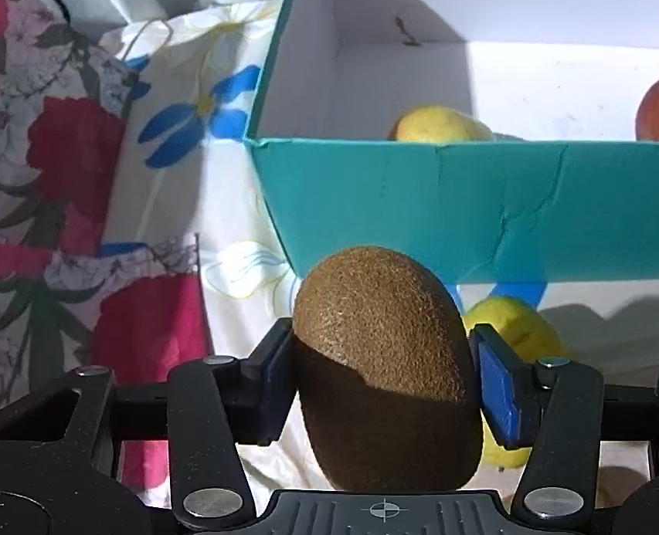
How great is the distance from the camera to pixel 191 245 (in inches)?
13.37

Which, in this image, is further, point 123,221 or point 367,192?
point 123,221

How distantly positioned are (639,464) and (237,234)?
249 millimetres

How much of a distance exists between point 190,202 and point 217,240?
0.039 m

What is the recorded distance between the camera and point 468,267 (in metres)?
0.286

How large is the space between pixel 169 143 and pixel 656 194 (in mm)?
311

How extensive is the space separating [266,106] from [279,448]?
161mm

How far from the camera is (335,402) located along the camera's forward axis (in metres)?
0.124

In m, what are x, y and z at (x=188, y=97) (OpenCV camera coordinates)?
(-0.108, -0.125, 0.414)

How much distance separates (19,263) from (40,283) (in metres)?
0.017

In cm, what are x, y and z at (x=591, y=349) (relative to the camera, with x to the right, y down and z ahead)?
(13.0, 4.4, 26.9)

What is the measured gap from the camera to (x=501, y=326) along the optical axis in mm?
226

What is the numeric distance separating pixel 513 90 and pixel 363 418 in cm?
31.2

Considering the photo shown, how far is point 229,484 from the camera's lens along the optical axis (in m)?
0.071

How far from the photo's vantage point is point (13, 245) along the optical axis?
30.9cm

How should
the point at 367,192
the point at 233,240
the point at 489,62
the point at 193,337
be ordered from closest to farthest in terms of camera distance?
the point at 367,192 < the point at 193,337 < the point at 233,240 < the point at 489,62

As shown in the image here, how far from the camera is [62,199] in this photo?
0.337 metres

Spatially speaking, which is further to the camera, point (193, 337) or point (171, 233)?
point (171, 233)

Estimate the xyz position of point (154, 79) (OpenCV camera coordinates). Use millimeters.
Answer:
(-144, -148, 437)

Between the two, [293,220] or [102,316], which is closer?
[293,220]

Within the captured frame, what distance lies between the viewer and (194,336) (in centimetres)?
30.7

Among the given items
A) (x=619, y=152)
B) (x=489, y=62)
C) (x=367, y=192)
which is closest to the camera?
(x=619, y=152)

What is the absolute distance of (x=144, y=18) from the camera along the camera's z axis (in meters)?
0.477
